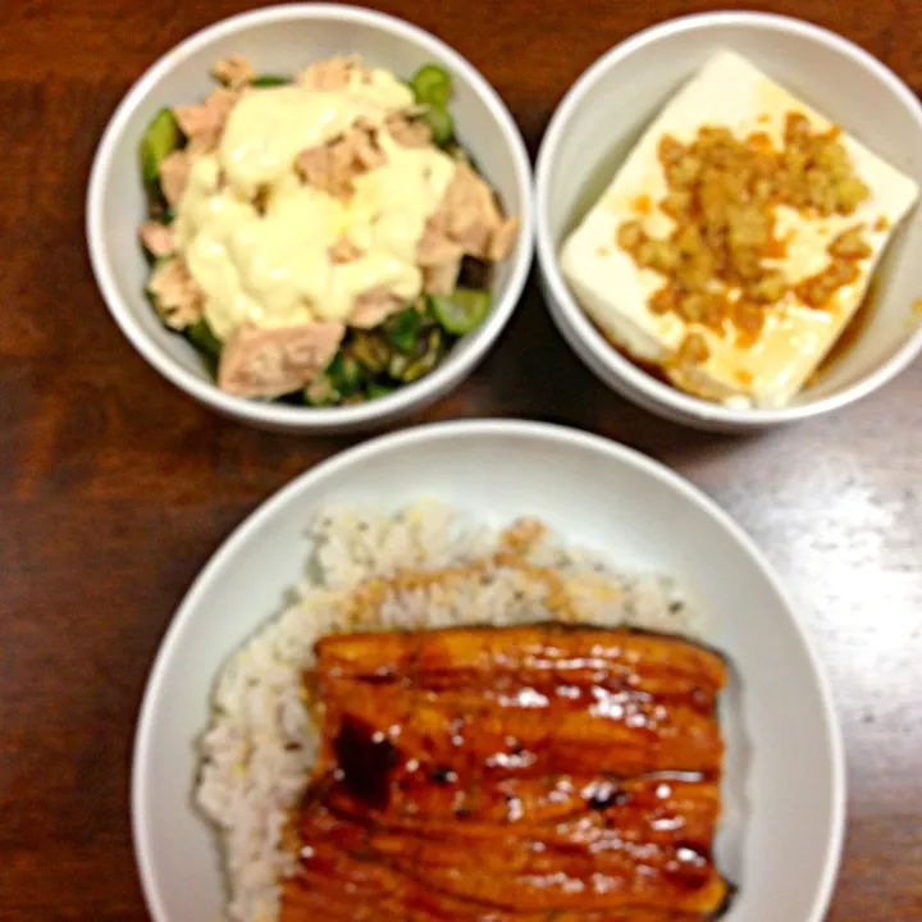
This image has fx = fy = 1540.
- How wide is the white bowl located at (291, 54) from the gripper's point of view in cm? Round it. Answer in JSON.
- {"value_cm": 12}
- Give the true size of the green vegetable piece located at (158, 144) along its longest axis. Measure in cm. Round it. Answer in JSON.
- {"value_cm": 2}
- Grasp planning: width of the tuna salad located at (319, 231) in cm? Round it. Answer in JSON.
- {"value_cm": 10}
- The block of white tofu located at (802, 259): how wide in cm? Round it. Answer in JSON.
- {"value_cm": 8}
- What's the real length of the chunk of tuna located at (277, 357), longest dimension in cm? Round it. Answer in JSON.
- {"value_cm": 3}
